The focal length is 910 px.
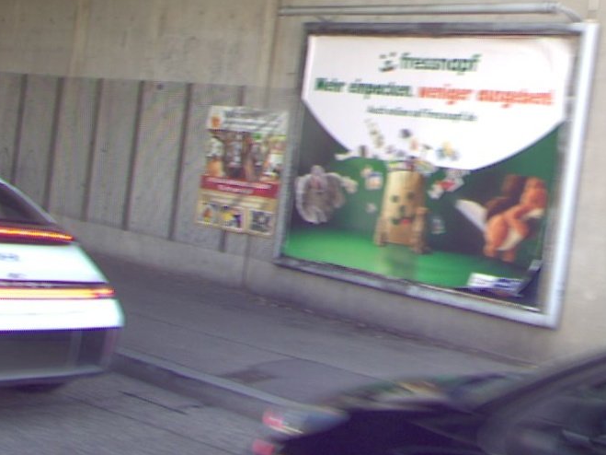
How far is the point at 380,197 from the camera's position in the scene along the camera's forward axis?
32.0 feet

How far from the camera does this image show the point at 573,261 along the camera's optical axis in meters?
8.12

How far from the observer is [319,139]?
34.3 ft

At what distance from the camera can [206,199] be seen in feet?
39.5

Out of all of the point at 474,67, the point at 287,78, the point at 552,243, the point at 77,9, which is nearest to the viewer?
the point at 552,243

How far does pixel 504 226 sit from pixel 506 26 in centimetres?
188

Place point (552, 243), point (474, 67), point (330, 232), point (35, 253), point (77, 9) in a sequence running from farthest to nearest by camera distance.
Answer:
point (77, 9)
point (330, 232)
point (474, 67)
point (552, 243)
point (35, 253)

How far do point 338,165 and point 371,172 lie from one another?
510mm

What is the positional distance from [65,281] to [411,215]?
14.5 feet

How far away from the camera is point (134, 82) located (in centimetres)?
1340

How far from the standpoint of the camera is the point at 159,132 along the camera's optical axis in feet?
42.3

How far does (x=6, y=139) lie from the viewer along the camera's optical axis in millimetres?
15855

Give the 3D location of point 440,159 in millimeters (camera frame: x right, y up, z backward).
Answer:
(1407, 665, -9212)

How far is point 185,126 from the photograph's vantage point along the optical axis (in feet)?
40.7

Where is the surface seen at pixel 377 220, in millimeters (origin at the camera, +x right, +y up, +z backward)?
(812, 74, -9762)

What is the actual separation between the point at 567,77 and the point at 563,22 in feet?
1.95

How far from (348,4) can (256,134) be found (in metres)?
1.98

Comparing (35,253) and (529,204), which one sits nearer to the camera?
(35,253)

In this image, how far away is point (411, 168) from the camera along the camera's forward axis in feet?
31.0

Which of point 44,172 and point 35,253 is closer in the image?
point 35,253

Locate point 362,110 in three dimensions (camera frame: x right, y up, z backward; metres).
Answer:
(0.68, 1.24, -10.03)

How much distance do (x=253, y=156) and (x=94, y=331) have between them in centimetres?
579

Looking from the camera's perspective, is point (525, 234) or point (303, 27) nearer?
point (525, 234)
